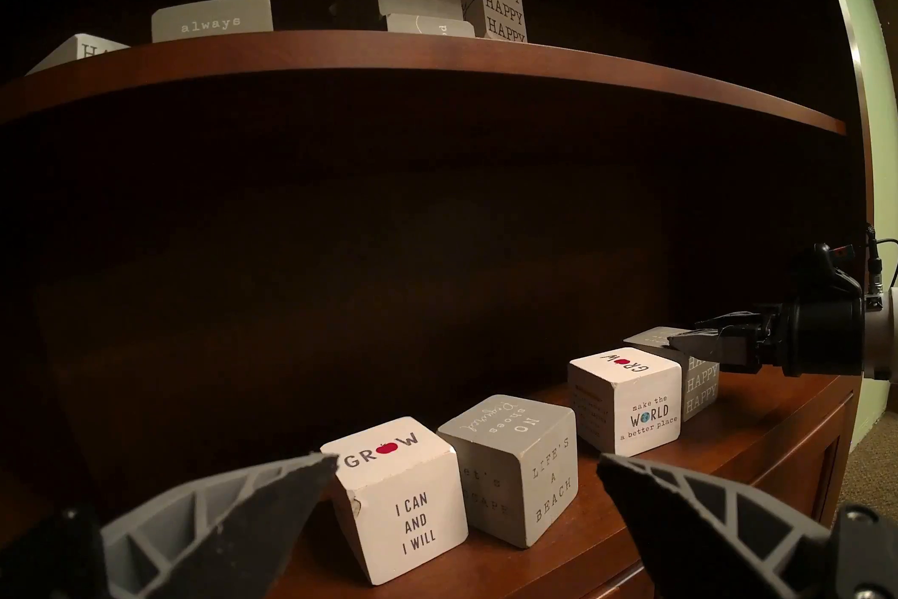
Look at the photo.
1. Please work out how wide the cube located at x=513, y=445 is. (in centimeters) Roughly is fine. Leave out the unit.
9
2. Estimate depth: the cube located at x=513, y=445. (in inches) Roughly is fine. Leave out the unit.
11
